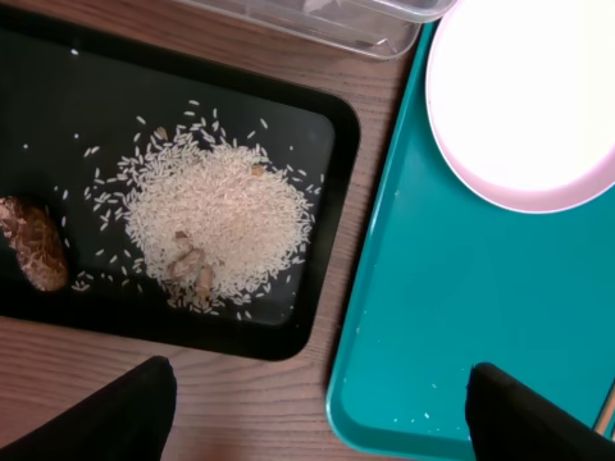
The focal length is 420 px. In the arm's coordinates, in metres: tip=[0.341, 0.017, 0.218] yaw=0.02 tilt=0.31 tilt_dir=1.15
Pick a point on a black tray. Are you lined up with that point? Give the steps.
Black tray: at (44, 94)
Spot straight below the gripper: (282, 226)
Offset right in the image ≈ -0.157 m
Offset up in the image ≈ 0.092 m
Image right, in the arm's axes = (cos(yaw), sin(yaw)) = (cos(0.02), sin(0.02)) = (1.000, 0.020)
Image up, in the arm's axes = (-sin(yaw), cos(yaw)) = (-0.020, 1.000)
Move = offset right × image right + offset up × image up = -0.157 × (1.000, 0.020) + 0.092 × (-0.020, 1.000) = (-0.159, 0.089) m
Target = tip + move = (0.341, 0.017) + (-0.159, 0.089) = (0.182, 0.106) m
Distance to move = √((-0.159)² + 0.089²) = 0.182 m
Lined up (within 0.02 m)? 0.182 ≥ 0.02, so no
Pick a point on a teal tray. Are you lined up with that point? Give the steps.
Teal tray: at (508, 288)
Spot straight below the gripper: (282, 226)
Offset right in the image ≈ 0.188 m
Offset up in the image ≈ -0.056 m
Image right, in the arm's axes = (cos(yaw), sin(yaw)) = (cos(0.02), sin(0.02)) = (1.000, 0.020)
Image up, in the arm's axes = (-sin(yaw), cos(yaw)) = (-0.020, 1.000)
Move = offset right × image right + offset up × image up = 0.188 × (1.000, 0.020) + (-0.056) × (-0.020, 1.000) = (0.189, -0.052) m
Target = tip + move = (0.341, 0.017) + (0.189, -0.052) = (0.530, -0.035) m
Distance to move = √(0.189² + (-0.052)²) = 0.196 m
Lined up (within 0.02 m)? 0.196 ≥ 0.02, so no
